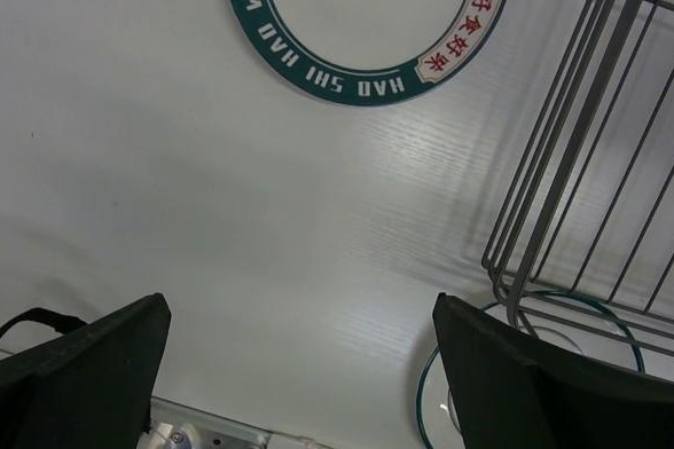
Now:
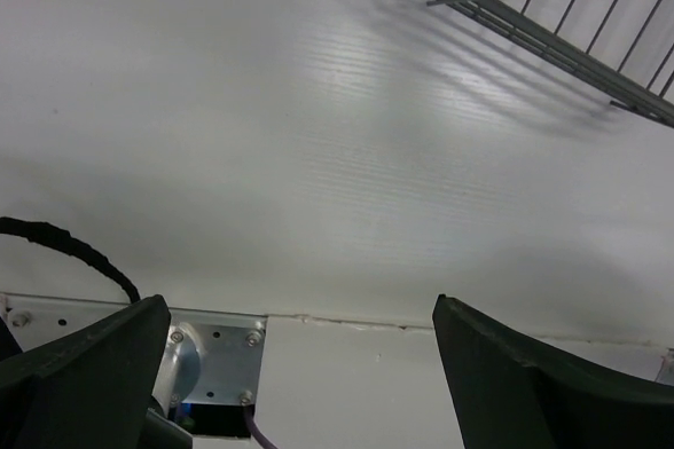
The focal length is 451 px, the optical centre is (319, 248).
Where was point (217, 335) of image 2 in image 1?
[217, 442]
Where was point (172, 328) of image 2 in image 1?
[174, 426]
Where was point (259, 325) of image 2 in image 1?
[261, 441]
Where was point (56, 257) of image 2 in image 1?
hidden
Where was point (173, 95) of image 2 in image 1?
[227, 209]
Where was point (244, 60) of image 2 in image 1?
[301, 190]
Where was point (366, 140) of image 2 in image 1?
[404, 283]
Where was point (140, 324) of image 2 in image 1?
on the gripper
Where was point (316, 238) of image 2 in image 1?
[337, 367]
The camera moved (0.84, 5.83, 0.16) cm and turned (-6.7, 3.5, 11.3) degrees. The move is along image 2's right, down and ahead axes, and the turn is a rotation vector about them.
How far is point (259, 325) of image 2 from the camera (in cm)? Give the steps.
Match in image 1: (261, 441)
Lens distortion: small
Corrected for the turn = (261, 441) rotated by (6.7, -3.5, -11.3) degrees = (269, 393)
Parallax in y = 393 - 325 = 68 px
Pixels from centre = 393 - 248 = 145 px
Depth = (focal length * move down - pixels from centre * move ahead) / parallax = (451 * 5.83 - 145 * 0.16) / 68 = (2629.33 - 23.2) / 68 = 2606.13 / 68 = 38.3 cm
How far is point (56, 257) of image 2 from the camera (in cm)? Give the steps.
Match in image 1: hidden, so can't triangulate
Depth by eye ≈ 34.3 cm
